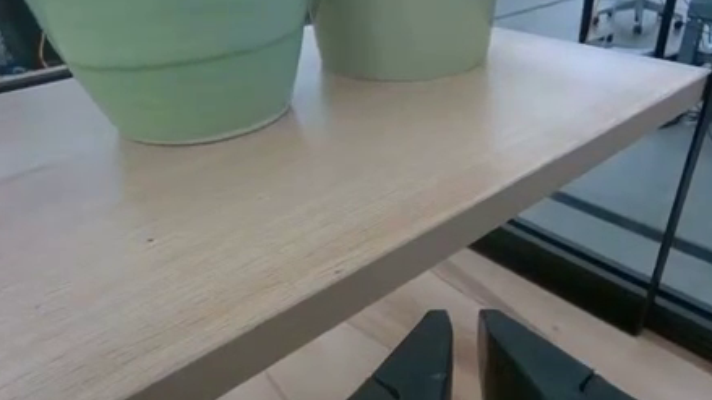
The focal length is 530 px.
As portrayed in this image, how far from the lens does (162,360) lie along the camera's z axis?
0.305 ft

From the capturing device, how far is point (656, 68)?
8.15 inches

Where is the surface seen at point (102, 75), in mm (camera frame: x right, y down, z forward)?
(-71, -35, 159)

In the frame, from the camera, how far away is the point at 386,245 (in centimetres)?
11.7

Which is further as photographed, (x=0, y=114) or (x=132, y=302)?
(x=0, y=114)

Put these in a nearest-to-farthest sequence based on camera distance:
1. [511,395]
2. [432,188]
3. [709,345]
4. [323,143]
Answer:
[511,395] < [432,188] < [323,143] < [709,345]

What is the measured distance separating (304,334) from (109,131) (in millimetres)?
120

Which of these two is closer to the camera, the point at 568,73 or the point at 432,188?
the point at 432,188

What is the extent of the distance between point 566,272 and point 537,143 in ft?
0.611

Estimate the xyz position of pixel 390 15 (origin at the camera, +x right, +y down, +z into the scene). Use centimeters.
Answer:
(1.3, -6.9, 20.2)

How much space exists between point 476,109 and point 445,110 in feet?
0.035

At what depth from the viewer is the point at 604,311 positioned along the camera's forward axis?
292 millimetres

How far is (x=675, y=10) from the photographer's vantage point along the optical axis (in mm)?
2800

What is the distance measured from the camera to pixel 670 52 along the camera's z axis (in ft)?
9.731

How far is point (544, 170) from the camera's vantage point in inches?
5.68

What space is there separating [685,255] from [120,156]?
179.1 centimetres

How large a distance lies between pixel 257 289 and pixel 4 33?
12.411 ft

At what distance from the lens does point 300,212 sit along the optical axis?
0.430 feet

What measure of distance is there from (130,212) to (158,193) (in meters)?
0.011

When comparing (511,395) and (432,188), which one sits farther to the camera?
(432,188)

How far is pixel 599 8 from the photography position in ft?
11.183

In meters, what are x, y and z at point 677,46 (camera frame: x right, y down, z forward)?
(1.902, -0.918, 2.993)

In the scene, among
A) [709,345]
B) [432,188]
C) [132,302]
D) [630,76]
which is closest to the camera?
[132,302]
